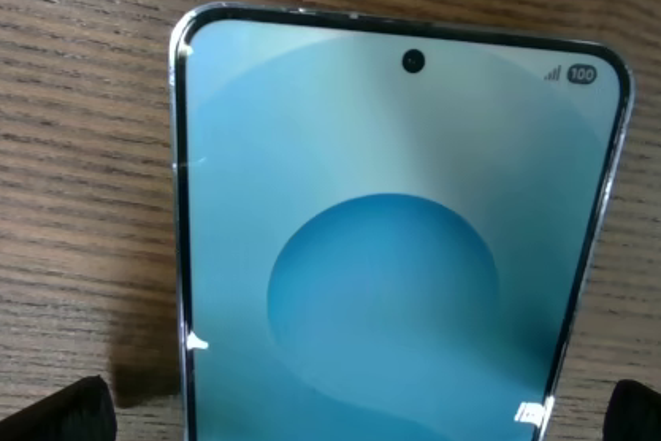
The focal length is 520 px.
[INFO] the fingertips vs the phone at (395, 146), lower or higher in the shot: lower
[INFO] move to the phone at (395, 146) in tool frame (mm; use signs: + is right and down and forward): [+6, -46, +12]
